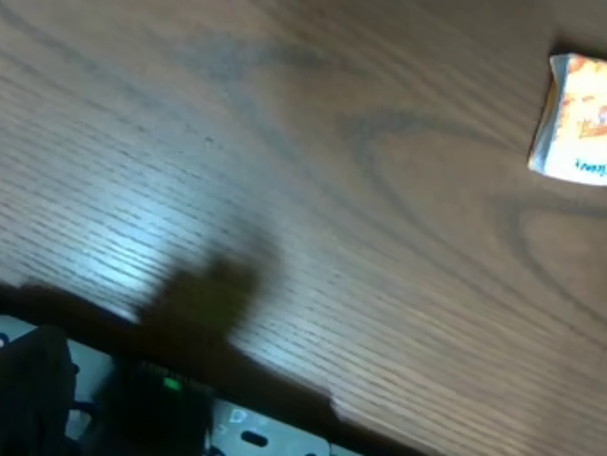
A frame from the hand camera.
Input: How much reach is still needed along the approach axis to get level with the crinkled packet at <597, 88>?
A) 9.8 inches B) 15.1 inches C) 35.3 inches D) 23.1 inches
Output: A
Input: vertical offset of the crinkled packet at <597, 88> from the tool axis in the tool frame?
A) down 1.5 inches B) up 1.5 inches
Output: A
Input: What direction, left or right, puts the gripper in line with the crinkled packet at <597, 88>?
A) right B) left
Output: A
